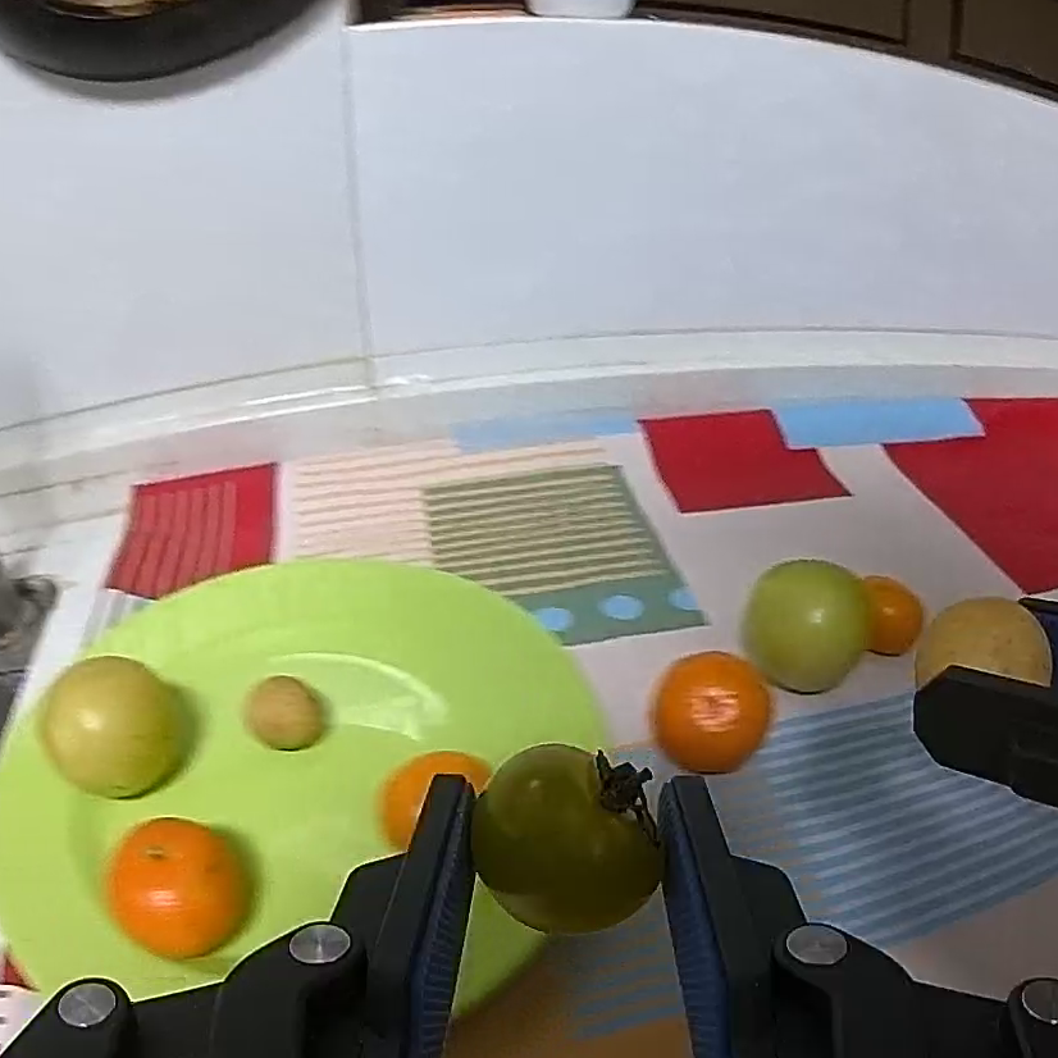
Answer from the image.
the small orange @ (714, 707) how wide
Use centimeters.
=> 4.1
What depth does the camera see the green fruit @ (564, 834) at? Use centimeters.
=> 10.7
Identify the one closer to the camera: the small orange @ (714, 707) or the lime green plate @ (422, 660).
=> small orange
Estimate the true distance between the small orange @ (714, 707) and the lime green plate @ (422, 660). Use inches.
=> 4.5
